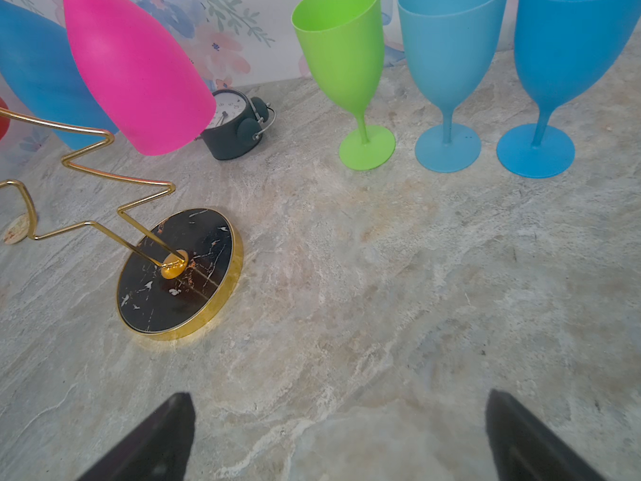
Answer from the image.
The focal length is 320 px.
how far till the fingertips are even with the clock located at x=236, y=133
15.5 inches
In image terms, is the clock located at x=236, y=133 left of the end effector? Reply YES or NO.
YES
